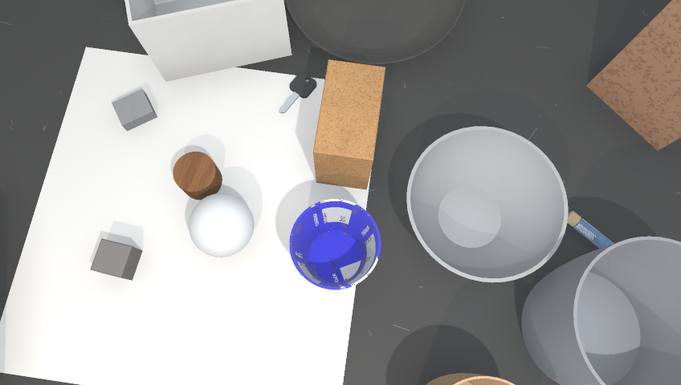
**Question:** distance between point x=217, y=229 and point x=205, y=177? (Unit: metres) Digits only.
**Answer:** 0.06

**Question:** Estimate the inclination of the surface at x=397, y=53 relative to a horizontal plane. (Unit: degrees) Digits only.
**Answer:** 25

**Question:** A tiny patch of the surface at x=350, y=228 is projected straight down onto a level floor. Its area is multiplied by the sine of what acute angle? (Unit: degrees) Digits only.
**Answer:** 12

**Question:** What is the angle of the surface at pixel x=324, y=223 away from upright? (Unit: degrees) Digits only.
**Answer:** 11

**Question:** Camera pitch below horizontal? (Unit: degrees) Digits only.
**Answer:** 74

